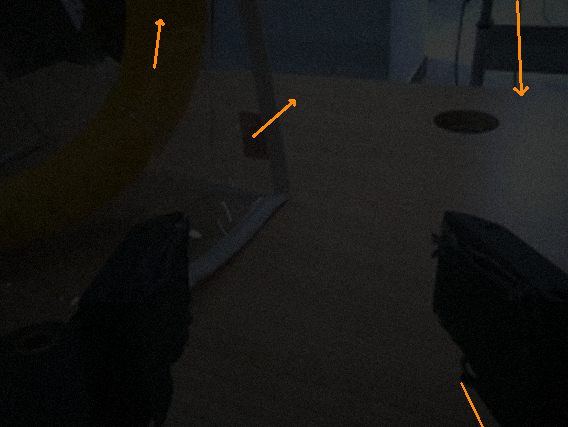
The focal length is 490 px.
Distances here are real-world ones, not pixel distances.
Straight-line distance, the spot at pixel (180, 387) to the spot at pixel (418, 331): 0.106m.
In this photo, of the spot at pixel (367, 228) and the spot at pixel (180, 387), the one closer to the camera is the spot at pixel (180, 387).
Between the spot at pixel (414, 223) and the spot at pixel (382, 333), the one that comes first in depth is the spot at pixel (382, 333).
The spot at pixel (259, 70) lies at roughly 0.275m from the camera.
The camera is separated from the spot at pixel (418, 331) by 0.218m.
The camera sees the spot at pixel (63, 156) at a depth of 0.261m.
